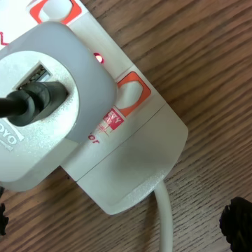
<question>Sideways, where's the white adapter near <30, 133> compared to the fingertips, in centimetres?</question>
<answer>3.3 centimetres left</answer>
